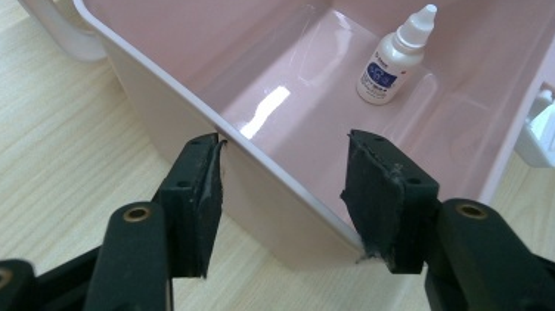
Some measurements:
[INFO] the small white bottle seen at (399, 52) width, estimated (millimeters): 28
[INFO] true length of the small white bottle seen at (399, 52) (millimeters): 82
